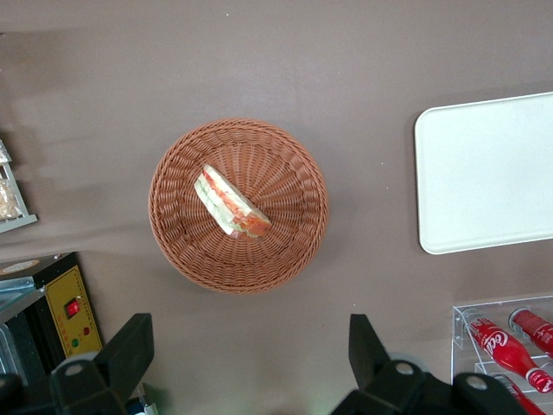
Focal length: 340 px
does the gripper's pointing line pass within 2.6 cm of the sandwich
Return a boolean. False
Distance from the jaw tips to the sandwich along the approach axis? Approx. 33.5 cm
